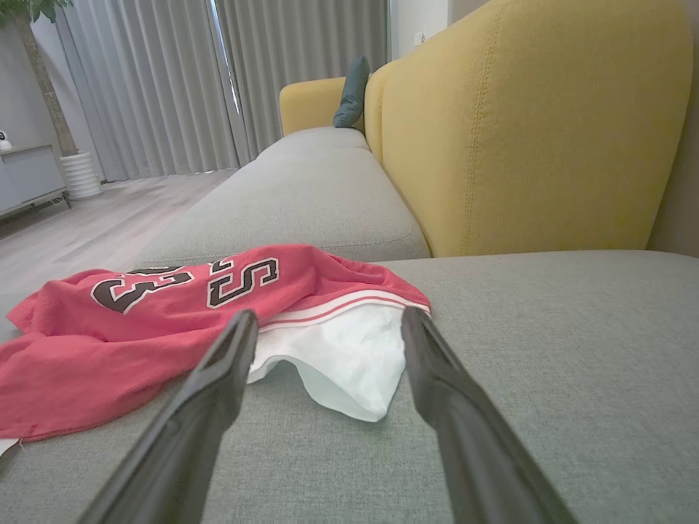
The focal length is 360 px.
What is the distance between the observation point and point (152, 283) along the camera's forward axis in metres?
0.287

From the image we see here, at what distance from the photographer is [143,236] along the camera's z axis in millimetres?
1883

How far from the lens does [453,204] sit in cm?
58.1

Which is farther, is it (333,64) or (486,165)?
(333,64)

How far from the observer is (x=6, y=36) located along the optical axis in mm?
2565

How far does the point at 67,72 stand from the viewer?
10.552 ft

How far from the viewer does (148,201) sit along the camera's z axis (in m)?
2.669

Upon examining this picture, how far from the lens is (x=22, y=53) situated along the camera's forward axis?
270.3 centimetres

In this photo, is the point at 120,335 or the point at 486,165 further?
the point at 486,165

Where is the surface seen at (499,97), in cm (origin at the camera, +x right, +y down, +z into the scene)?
(19.1, -21.0, 48.7)

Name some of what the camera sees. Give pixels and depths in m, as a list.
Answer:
- jersey (149, 342): 0.239 m
- yellow backrest (513, 131): 0.495 m

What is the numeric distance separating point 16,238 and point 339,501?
2840 millimetres

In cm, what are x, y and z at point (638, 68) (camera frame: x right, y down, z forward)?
(35.4, -23.7, 46.6)

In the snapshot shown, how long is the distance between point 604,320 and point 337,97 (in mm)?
2617

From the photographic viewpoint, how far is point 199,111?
3.487 meters

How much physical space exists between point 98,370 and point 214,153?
381.1 cm

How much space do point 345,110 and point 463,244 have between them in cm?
196.3

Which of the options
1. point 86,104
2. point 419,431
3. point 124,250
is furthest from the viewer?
point 86,104
